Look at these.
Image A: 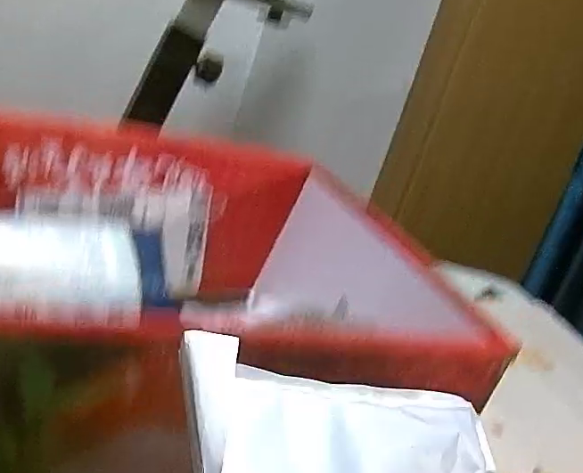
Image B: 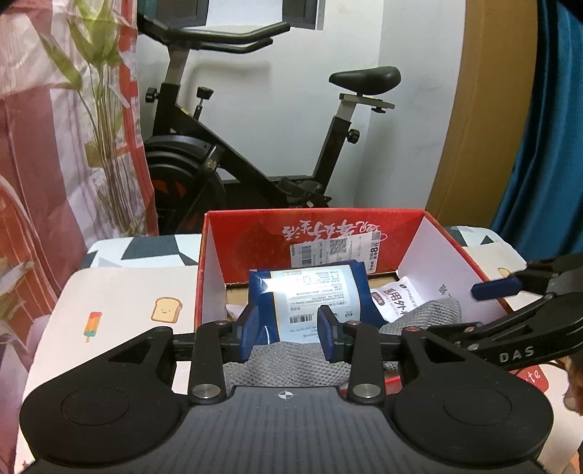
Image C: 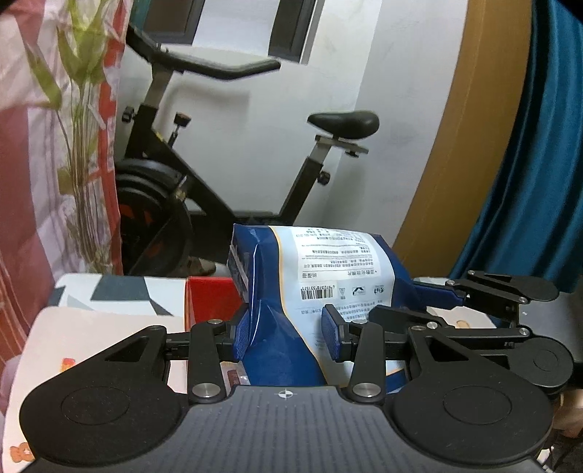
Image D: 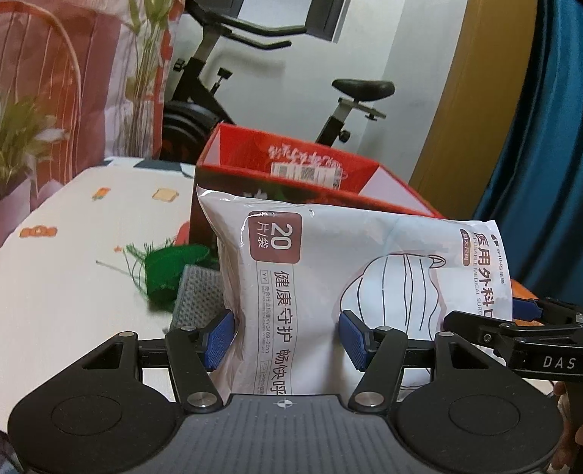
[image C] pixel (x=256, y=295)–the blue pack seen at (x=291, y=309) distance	0.8 inches
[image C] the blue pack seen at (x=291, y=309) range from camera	5.7 inches
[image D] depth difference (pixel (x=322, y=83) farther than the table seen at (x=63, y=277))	38.1 inches
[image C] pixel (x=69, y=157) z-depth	14.7 inches
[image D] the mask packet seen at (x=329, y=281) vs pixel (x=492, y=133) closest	the mask packet seen at (x=329, y=281)
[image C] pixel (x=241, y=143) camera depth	42.2 inches
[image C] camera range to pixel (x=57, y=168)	13.4 inches
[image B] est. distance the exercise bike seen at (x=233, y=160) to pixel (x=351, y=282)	28.2 inches
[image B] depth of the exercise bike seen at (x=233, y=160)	34.7 inches
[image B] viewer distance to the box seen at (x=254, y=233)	13.1 inches
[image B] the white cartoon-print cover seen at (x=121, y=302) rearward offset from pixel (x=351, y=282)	1.8 inches
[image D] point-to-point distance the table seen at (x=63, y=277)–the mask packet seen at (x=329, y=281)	11.2 inches
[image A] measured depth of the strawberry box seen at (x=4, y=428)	7.9 inches
